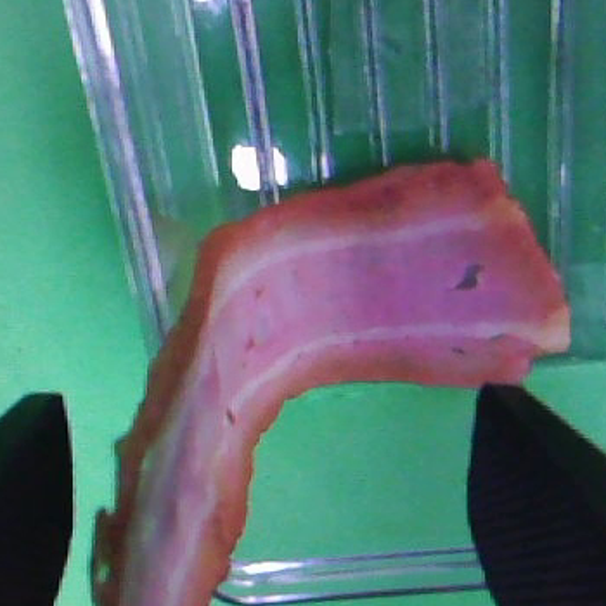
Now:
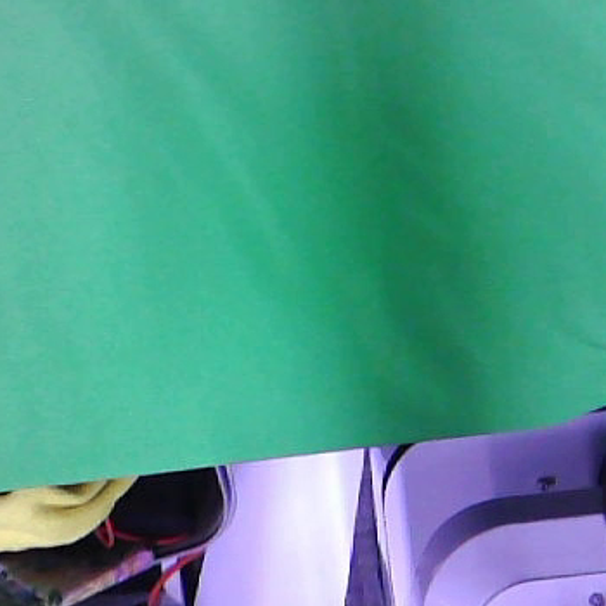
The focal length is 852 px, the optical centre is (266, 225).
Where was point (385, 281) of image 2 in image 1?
out of view
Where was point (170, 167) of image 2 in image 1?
out of view
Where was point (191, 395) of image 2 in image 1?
out of view
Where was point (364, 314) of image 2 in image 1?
out of view
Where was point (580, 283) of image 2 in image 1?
out of view
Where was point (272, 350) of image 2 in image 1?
out of view
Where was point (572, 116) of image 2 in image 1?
out of view
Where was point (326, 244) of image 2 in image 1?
out of view
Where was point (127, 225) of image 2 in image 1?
out of view
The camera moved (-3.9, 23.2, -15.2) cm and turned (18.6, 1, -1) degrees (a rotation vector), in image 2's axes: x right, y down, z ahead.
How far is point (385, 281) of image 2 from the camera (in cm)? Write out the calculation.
In image 1: out of view, so can't triangulate
Depth ≈ 33.3 cm
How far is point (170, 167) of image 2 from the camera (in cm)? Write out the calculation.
In image 1: out of view, so can't triangulate
Depth ≈ 32.9 cm
